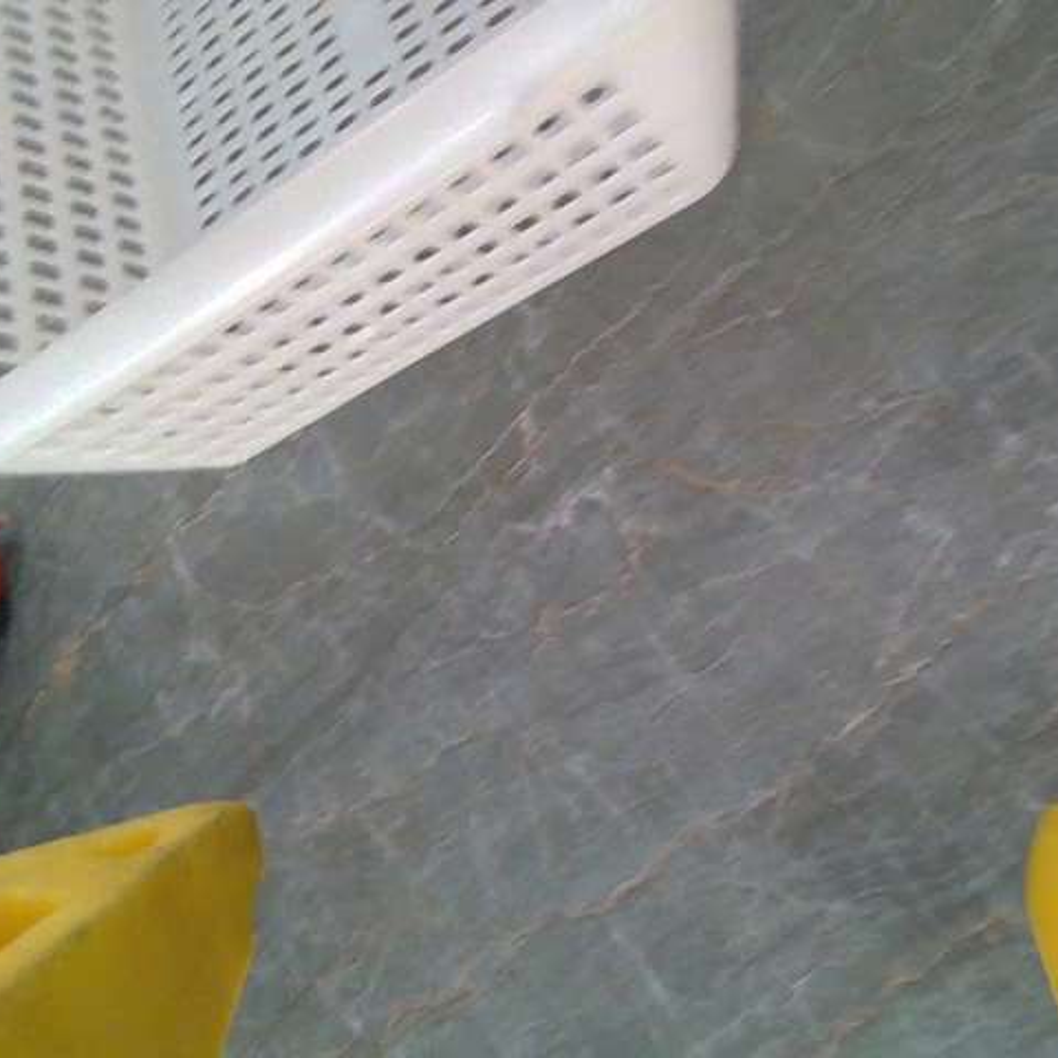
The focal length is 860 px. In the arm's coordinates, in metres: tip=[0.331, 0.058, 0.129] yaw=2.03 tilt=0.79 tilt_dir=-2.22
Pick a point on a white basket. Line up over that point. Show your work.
White basket: at (470, 133)
Where the gripper would land: (852, 782)
Offset right in the picture ~ -0.034 m
Offset up in the picture ~ 0.105 m
Picture right, in the arm's axes = (cos(yaw), sin(yaw)) = (cos(2.03), sin(2.03)) = (-0.443, 0.896)
Picture up, in the arm's axes = (-sin(yaw), cos(yaw)) = (-0.896, -0.443)
Move = offset right * picture right + offset up * picture up = -0.034 * (-0.443, 0.896) + 0.105 * (-0.896, -0.443) = (-0.079, -0.077) m
Target = tip + move = (0.331, 0.058) + (-0.079, -0.077) = (0.252, -0.019) m
Length of the move = sqrt((-0.079)**2 + (-0.077)**2) = 0.110 m
Already lined up (within 0.02 m)? 0.110 >= 0.02, so no
